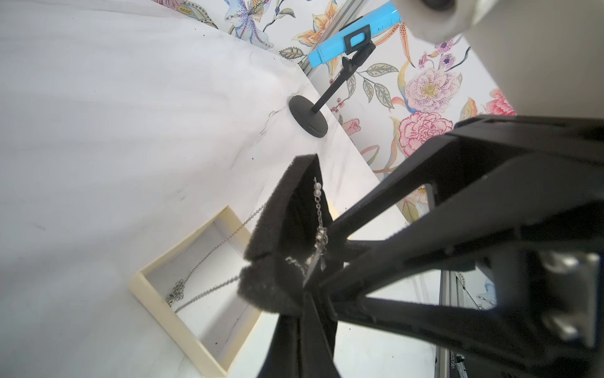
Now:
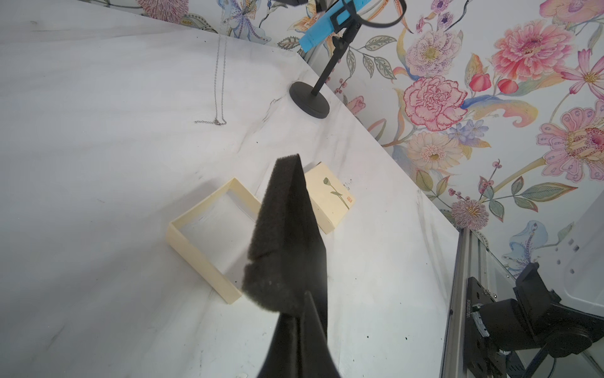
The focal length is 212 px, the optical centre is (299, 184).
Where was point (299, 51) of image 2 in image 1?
[300, 63]
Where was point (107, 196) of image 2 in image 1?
[49, 220]
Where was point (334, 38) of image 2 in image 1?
[344, 58]
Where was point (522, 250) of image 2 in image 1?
[494, 293]
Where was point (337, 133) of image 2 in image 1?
[333, 155]
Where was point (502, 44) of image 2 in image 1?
[497, 94]
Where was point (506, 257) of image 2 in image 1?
[481, 297]
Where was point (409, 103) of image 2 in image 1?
[404, 134]
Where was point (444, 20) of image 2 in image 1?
[446, 61]
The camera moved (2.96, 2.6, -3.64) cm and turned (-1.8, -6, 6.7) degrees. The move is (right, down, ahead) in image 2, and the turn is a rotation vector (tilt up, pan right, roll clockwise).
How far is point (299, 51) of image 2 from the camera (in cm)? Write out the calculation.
Same point in image 1: (300, 63)
Lens distortion: small, but non-square pixels can throw off triangulation
Depth by eye ~ 74.0 cm
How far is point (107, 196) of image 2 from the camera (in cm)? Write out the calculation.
Same point in image 1: (49, 220)
Lens distortion: small
Without the rotation = (49, 220) rotated by (1.8, 6, -6.7) degrees = (102, 234)
Shift in y = 234 - 196 = 38 px
Pixels from centre = 234 - 184 = 50 px
Depth = (focal length * move down - pixels from centre * move ahead) / shift = (212 * 2.6 - 50 * (-3.64)) / 38 = (551.2 - (-182)) / 38 = 733.2 / 38 = 19.3 cm
